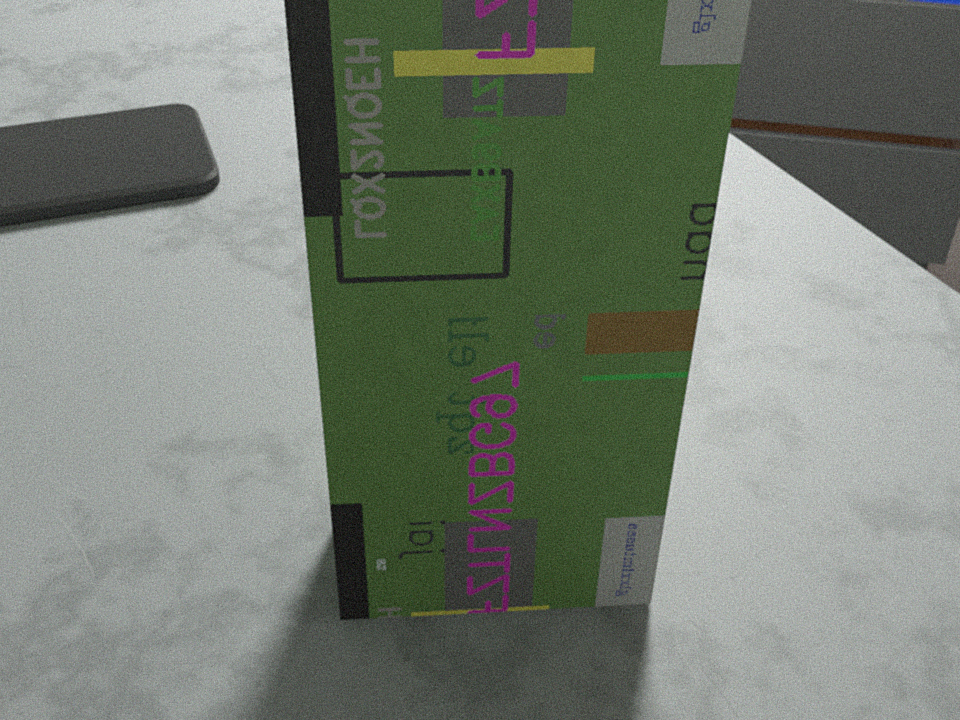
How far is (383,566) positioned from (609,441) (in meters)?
0.067

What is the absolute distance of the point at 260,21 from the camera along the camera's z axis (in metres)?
0.614

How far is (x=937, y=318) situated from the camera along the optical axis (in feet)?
1.360

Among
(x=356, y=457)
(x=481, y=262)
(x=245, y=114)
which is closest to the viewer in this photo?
(x=481, y=262)

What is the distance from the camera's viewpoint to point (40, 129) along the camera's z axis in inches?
19.60

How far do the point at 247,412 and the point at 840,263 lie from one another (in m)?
0.230

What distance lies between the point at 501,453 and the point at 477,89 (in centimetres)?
9.2

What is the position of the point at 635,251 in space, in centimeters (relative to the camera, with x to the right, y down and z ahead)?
(3.2, -2.2, 23.8)

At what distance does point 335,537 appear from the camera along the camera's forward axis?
0.931 feet

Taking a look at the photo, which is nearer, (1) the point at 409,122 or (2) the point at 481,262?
(1) the point at 409,122

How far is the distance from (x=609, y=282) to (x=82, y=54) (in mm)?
427

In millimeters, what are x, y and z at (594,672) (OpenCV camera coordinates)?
(29, 79, 293)

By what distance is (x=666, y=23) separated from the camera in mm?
208

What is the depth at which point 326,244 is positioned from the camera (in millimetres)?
231

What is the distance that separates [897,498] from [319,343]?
0.190m

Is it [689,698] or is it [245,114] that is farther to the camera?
[245,114]

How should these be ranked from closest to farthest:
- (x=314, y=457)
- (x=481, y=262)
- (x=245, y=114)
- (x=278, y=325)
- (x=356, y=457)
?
(x=481, y=262)
(x=356, y=457)
(x=314, y=457)
(x=278, y=325)
(x=245, y=114)

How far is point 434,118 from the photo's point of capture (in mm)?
216

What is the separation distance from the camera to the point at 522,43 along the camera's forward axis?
0.683 ft

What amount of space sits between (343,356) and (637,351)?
64 millimetres

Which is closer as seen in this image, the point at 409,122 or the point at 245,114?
the point at 409,122

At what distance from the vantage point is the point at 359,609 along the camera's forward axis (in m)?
0.301

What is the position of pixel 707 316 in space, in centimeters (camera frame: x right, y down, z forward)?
(8.1, -1.6, 41.3)
